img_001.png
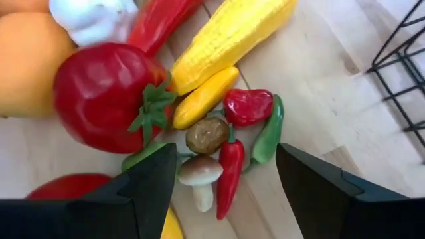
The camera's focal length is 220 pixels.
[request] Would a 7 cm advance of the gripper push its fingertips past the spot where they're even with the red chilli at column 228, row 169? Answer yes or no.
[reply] Yes.
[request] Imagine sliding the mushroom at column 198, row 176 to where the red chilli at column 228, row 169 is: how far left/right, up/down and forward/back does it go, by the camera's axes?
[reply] Right by 1.9 cm, up by 0.2 cm and forward by 1.1 cm.
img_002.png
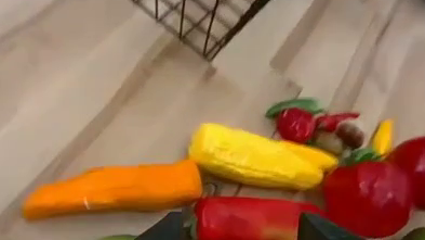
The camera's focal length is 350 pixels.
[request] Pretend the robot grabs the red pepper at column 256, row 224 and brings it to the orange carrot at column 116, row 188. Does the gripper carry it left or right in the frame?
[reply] Left.
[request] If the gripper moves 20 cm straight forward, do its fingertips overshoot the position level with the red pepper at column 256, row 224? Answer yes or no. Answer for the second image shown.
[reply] Yes.
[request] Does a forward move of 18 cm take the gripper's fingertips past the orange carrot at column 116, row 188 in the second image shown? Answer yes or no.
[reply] Yes.
